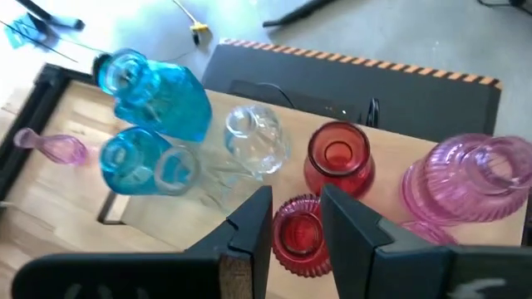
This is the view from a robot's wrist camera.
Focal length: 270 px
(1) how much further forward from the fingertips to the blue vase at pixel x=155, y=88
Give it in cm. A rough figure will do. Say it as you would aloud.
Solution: Sixteen centimetres.
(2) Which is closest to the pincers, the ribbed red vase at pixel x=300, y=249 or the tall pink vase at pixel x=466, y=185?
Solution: The ribbed red vase.
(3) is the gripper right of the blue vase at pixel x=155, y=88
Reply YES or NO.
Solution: YES.
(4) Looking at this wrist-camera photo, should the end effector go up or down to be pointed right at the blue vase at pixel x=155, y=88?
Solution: Up.
